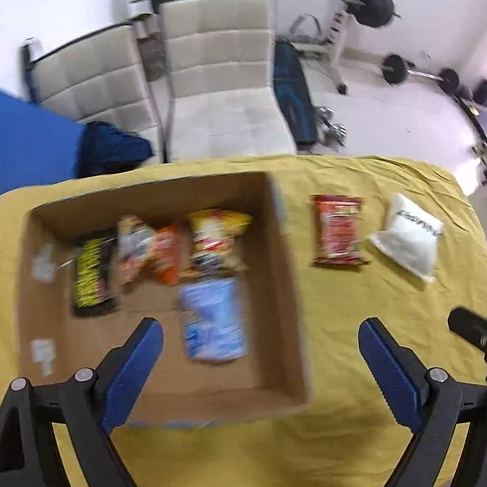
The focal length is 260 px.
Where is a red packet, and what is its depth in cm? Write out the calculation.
Pixel: (339, 230)
Endpoints: (315, 231), (359, 230)
Size in the image = sqrt((359 - 315)^2 + (231 - 230)^2) = 44 px
Physical size: about 6.7 cm
Distance from the camera = focal length * physical size / size in the image = 260 * 6.7 / 44 = 39.6 cm
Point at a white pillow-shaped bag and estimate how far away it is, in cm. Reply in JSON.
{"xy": [410, 237], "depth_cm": 35.8}
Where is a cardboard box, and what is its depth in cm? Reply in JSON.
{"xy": [43, 228], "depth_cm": 27.8}
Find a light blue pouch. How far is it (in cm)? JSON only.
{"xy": [213, 318], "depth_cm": 29.5}
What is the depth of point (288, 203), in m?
0.399
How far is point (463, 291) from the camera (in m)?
0.370
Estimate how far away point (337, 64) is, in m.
1.572
